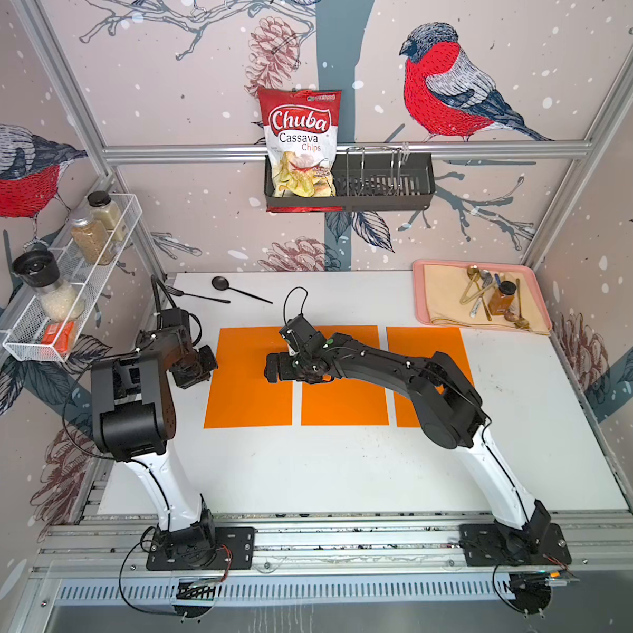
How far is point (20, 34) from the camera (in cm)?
72.8
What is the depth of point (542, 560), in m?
0.726
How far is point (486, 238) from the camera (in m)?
1.211
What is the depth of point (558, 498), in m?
0.799
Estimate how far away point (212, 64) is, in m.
0.834
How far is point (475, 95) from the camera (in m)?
0.885
